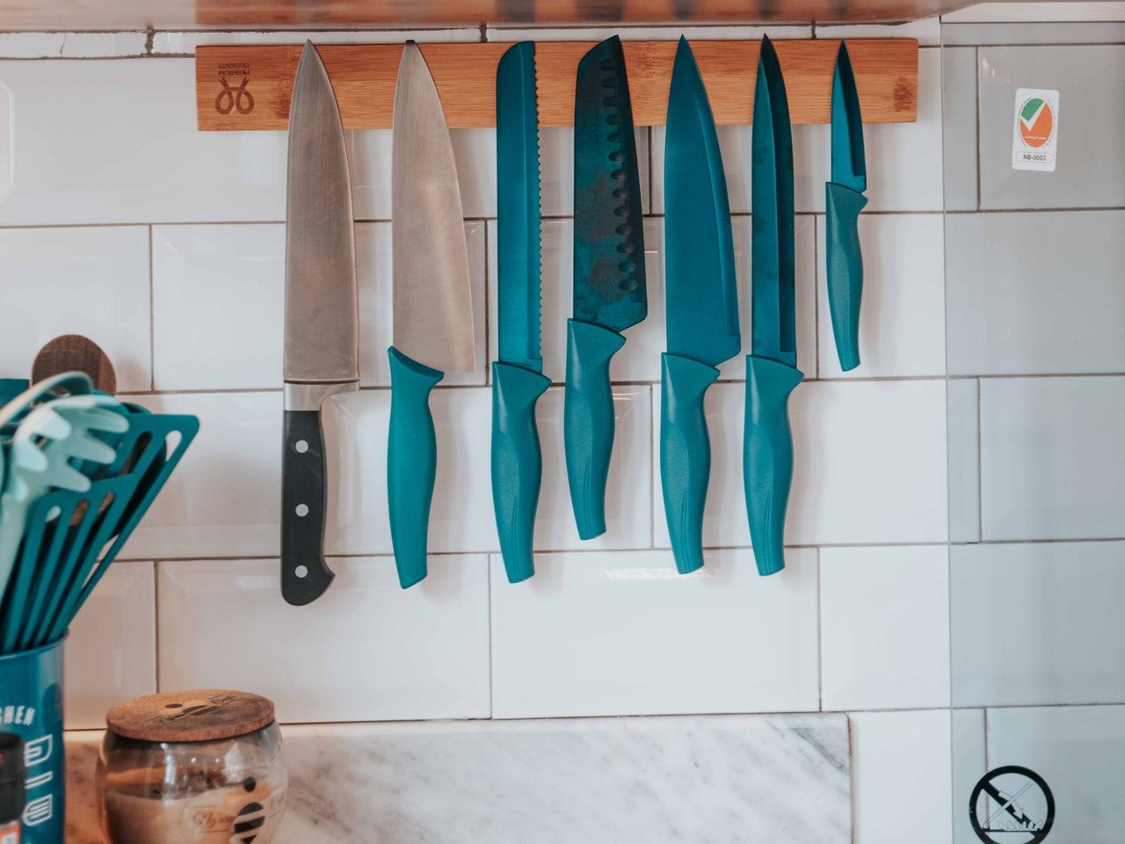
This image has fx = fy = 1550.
Taking depth into account, the wooden jar lid located at x=190, y=716 and the stainless steel chef knife located at x=313, y=322 are 23.9 cm apart.
The wooden board above tiles located at x=555, y=67 and the white rectangular tile located at x=333, y=639 sit about 38.2 cm from each other.
The camera sees the white rectangular tile located at x=333, y=639 at a depth of 97.5 cm.
From where the picture was taken, the wooden board above tiles located at x=555, y=67 is about 95.4 cm away.
